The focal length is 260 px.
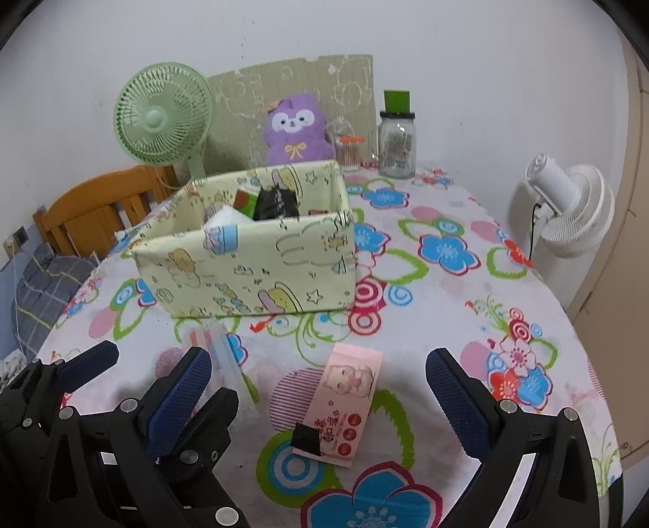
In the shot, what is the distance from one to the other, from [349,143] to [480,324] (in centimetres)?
44.4

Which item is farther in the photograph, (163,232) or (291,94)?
(291,94)

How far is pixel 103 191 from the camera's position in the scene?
0.609 metres

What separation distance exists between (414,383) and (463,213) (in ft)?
1.019

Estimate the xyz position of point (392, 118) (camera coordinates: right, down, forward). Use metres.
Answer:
(0.132, -0.282, 0.435)

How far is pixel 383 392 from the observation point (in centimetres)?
16.9

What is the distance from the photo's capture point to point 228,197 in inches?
12.20

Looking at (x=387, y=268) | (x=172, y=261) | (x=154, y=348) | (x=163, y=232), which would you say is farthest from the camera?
(x=387, y=268)

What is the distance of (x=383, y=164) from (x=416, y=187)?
0.090 meters

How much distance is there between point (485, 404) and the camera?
6.3 centimetres

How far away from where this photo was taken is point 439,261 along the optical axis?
282 mm

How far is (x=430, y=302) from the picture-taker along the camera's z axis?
23.4 cm

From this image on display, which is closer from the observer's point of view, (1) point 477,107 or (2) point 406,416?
(2) point 406,416

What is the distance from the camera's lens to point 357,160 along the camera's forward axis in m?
0.554

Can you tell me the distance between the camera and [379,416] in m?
0.155

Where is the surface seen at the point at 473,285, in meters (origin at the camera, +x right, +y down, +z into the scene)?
(0.160, 0.021, 0.246)

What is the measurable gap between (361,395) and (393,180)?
44.0cm

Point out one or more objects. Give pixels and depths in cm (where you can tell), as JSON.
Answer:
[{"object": "pink tissue pack", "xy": [343, 405], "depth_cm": 15.7}, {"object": "box", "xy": [253, 257], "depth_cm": 18.9}, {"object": "white fan", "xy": [569, 211]}]
